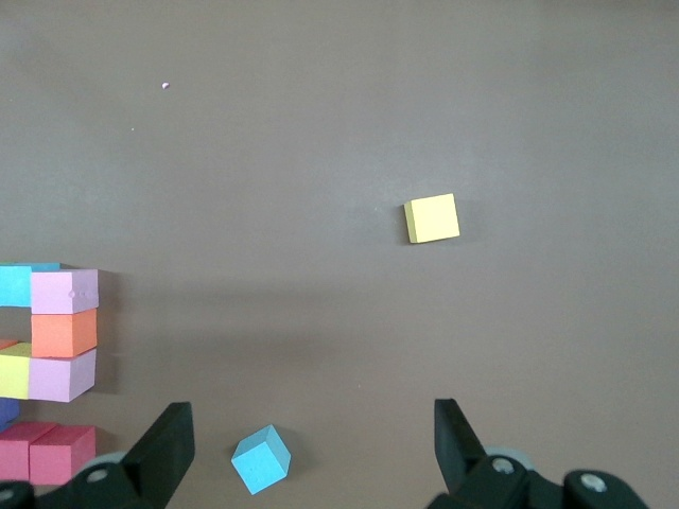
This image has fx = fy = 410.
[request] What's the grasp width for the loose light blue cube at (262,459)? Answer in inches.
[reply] Around 3.1 inches.
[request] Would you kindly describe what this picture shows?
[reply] Colourful blocks sit on a plain grey-brown surface, most of them grouped at the left edge, with two black gripper fingers reaching in from the bottom.
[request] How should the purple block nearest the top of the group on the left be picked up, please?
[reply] Gently, without disturbing its neighbours.
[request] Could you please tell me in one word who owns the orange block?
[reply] Unknown
